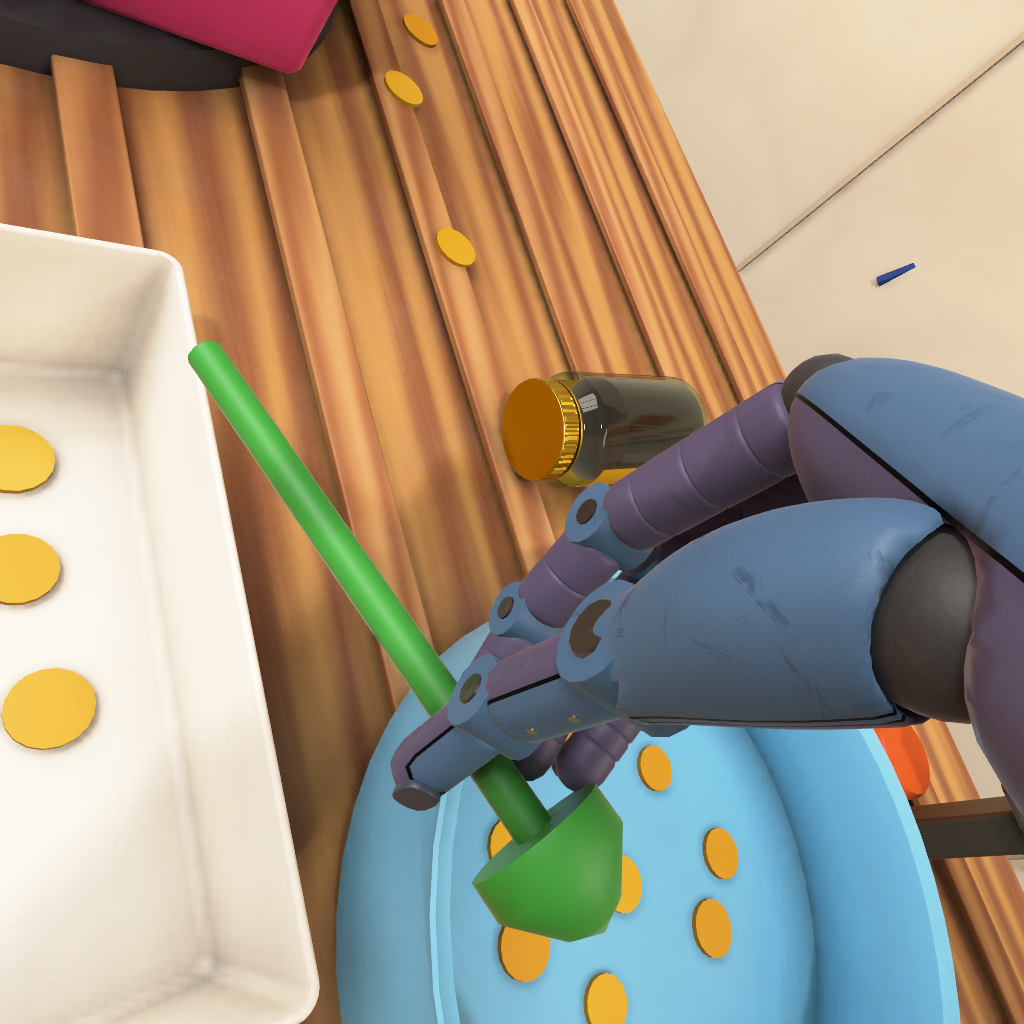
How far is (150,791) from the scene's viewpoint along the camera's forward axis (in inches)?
12.58

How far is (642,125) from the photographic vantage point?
97.4 centimetres

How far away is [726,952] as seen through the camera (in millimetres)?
459

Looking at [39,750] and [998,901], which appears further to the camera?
[998,901]

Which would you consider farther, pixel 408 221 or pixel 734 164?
pixel 734 164

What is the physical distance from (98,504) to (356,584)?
0.799 feet

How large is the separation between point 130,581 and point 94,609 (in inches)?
0.81

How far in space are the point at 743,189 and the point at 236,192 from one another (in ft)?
3.344

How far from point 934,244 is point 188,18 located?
0.990 meters

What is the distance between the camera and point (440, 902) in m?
0.279

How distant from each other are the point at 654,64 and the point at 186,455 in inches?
56.32

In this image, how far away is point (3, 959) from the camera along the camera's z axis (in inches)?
10.65

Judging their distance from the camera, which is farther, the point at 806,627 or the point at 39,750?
the point at 39,750

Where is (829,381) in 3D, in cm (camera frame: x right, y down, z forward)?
(5.1, -2.1, 11.5)

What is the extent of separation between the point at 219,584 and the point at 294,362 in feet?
0.741

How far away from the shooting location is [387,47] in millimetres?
676

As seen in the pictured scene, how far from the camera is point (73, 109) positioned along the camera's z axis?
0.449 meters

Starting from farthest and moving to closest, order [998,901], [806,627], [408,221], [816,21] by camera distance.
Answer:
[816,21] → [998,901] → [408,221] → [806,627]

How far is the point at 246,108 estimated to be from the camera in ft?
1.784

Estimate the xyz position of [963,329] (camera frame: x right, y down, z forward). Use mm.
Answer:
(633, -256, 1008)

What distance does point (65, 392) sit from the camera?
0.369 metres

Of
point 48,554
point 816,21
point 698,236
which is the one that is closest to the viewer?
point 48,554

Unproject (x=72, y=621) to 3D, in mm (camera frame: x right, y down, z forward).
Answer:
(-201, 50, 329)
